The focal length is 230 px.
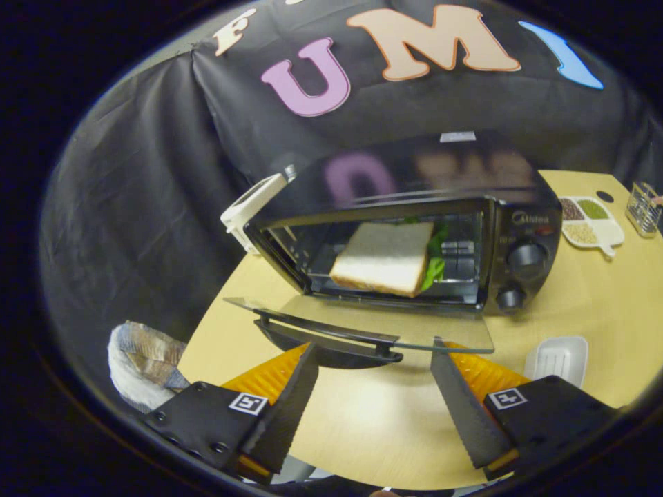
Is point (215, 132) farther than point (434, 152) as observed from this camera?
Yes

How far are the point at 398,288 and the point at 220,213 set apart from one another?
79.8 cm

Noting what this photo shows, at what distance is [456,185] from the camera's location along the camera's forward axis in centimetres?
14.7

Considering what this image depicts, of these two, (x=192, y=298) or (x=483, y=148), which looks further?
(x=192, y=298)

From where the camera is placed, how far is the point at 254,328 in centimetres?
39.7

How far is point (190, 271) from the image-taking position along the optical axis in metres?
0.734

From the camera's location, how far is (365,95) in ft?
1.579

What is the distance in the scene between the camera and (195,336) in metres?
0.489

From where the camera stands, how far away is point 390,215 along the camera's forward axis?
6.76 inches

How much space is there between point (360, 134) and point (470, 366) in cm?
69.6

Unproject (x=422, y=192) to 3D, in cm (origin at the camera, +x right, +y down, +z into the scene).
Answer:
(6.7, -5.0, 15.8)

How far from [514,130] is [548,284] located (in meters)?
0.457

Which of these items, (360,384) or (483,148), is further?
(360,384)

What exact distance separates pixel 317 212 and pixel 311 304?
0.707 feet

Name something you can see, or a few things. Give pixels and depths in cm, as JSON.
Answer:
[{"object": "round wooden desk", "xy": [371, 422], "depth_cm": 18.6}]

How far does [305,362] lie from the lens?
0.114m

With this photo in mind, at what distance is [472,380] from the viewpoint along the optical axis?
0.073m

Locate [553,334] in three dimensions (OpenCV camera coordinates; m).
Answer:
(0.249, 0.115, 0.146)
